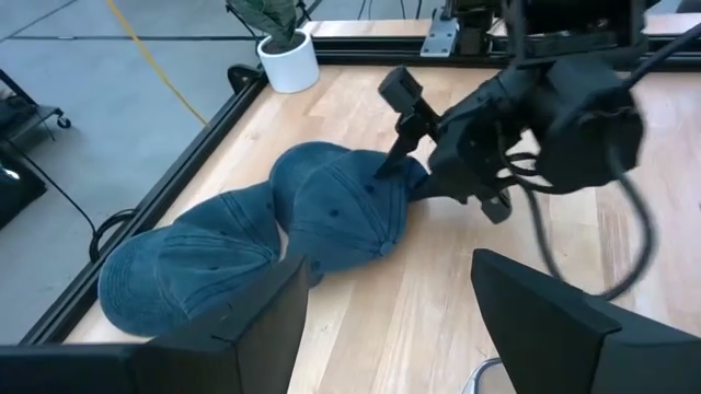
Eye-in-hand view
Question: What would the coordinates of the stitched brim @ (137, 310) be in the camera's reference frame (x right, y up, z backward), in centimetres?
Answer: -22.4, -11.4, -36.5

Question: Give the vector from the gripper fingertips to the hat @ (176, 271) in centimetres, in the camera frame with x right, y up, z backward.
Answer: -18.8, -5.3, -24.6

